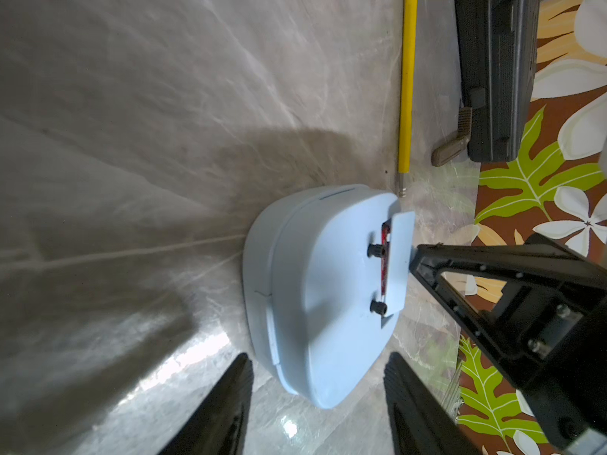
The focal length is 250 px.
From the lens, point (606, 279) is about 10.6 cm away.
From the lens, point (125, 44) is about 7.8 cm away.
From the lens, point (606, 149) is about 11.7 cm away.
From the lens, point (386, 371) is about 9.3 cm away.
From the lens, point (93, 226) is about 7.8 cm away.
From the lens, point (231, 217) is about 11.0 cm away.
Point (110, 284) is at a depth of 8.3 cm.
